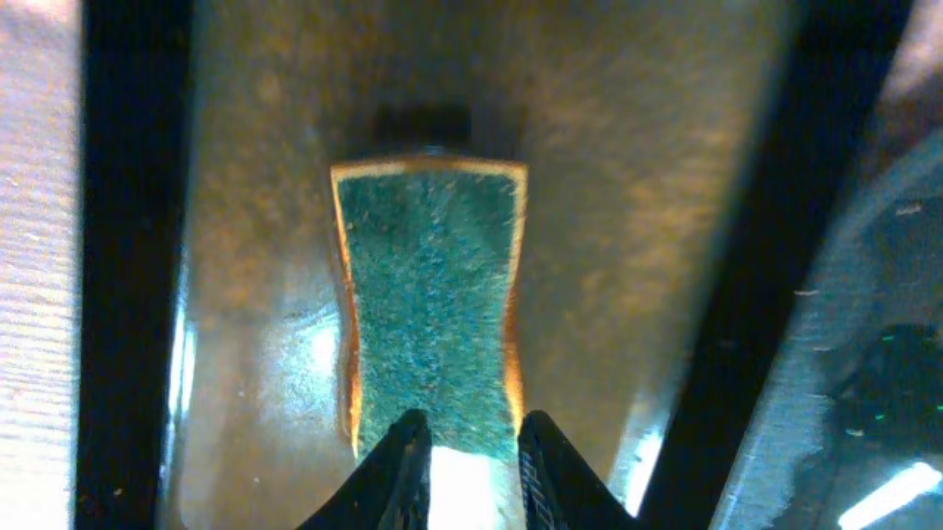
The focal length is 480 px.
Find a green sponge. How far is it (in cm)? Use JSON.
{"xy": [430, 211], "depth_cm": 12.4}
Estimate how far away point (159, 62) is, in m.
0.122
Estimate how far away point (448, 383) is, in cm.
13.7
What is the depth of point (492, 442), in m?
0.142
